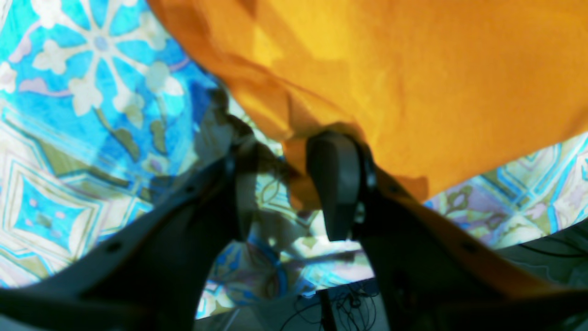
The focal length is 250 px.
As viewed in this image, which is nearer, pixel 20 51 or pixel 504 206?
pixel 20 51

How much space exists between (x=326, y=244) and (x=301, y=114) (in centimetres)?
7.3

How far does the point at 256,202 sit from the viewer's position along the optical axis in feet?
0.40

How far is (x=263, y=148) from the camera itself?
11.6 centimetres

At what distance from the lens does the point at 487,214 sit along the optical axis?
0.14m

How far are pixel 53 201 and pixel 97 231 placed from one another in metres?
0.02

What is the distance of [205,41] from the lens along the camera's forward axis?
97 millimetres

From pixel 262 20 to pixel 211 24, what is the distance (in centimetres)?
1.9

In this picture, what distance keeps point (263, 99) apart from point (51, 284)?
0.09 metres

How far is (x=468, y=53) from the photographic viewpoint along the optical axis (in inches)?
4.12

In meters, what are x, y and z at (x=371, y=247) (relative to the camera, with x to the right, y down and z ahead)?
(0.027, 0.029, 0.092)

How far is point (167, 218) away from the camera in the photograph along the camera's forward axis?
0.07 m

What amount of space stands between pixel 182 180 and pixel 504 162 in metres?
0.16

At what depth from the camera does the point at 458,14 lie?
0.10 metres

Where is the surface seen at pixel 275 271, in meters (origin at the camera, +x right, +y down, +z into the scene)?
(-0.013, 0.059, 0.142)

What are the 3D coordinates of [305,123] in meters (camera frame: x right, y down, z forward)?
(0.003, -0.020, 0.111)

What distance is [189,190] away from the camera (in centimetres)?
8.6

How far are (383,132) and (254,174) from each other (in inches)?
2.47

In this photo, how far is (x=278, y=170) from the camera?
0.12 m

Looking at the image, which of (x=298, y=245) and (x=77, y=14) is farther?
(x=298, y=245)
